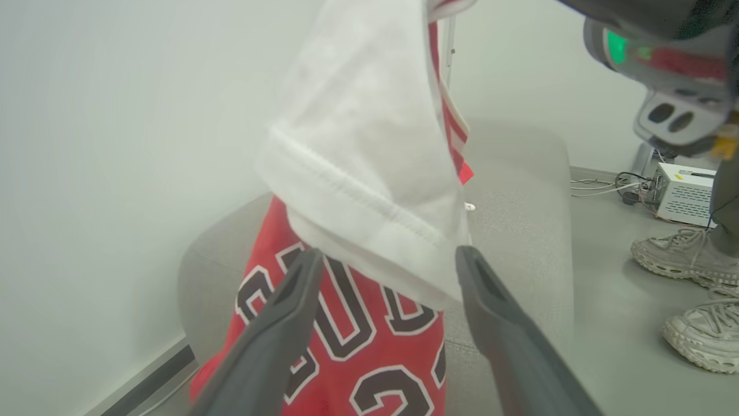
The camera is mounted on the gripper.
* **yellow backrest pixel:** No yellow backrest in this image.
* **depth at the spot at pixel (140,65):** 492 mm.
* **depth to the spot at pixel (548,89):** 1254 mm.
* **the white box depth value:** 994 mm.
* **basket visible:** No.
